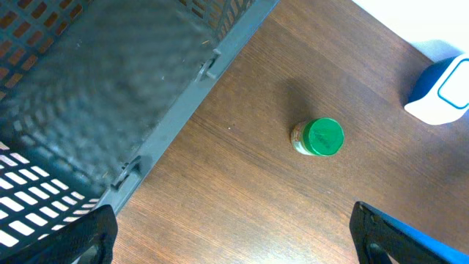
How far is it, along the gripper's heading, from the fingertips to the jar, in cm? 29.2 cm
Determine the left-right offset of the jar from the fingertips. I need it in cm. 14.2 cm right
